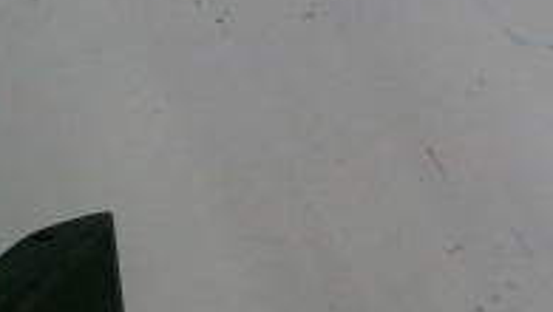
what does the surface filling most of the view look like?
It's a plain pale grey or off-white surface with a few dark marks and scuffs.

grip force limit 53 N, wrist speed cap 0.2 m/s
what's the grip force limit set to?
53 N

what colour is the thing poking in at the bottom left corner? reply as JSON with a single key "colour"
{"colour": "dark green"}

How much extra distance from the camera does the point at (307, 43) have compared with the point at (551, 310)? Round it.
4 centimeters.

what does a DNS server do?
It translates domain names into IP addresses so computers can find each other on a network.

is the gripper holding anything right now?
No, nothing can be seen held in the gripper.

